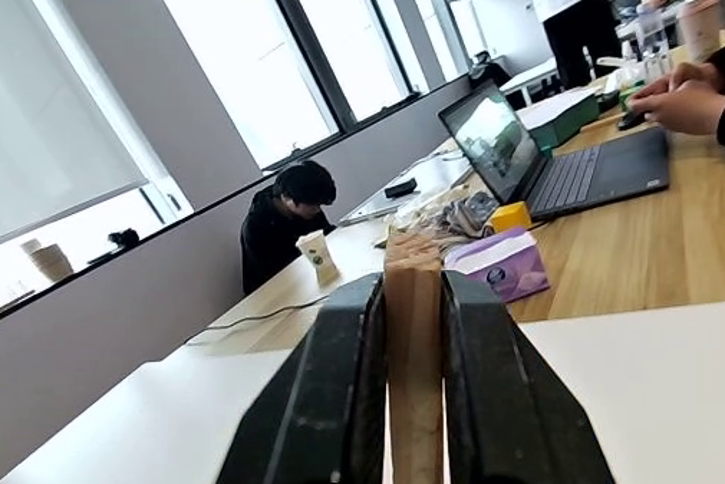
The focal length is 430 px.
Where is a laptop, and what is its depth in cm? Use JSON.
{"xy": [494, 131], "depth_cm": 86.1}
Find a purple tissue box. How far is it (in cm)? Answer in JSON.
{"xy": [504, 260], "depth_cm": 54.0}
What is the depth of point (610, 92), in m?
1.24
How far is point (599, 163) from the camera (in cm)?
84.7
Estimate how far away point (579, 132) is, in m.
1.18
